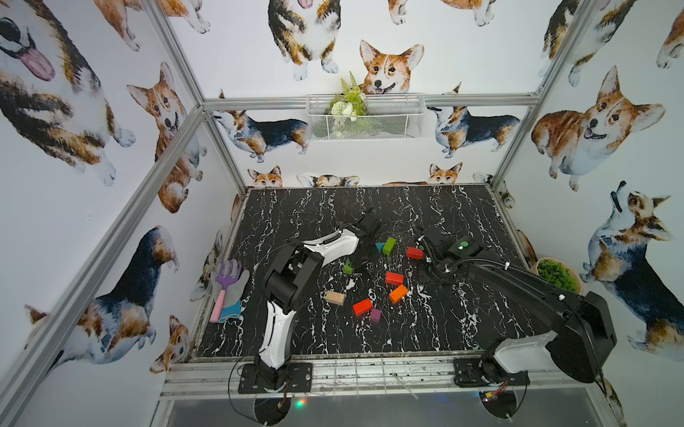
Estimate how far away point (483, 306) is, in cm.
89.0
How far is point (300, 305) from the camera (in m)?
0.543
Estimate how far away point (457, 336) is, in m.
0.829
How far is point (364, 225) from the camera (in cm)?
81.0
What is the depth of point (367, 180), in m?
1.275
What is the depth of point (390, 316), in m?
0.865
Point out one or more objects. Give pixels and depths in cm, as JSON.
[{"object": "red block small", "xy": [414, 253], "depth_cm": 99.3}, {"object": "red block", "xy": [361, 308], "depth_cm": 85.6}, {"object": "purple cube block", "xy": [376, 314], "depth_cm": 86.2}, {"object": "red block", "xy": [392, 278], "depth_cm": 92.3}, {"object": "natural wood block", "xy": [336, 298], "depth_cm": 87.7}, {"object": "orange block", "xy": [399, 294], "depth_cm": 88.8}]
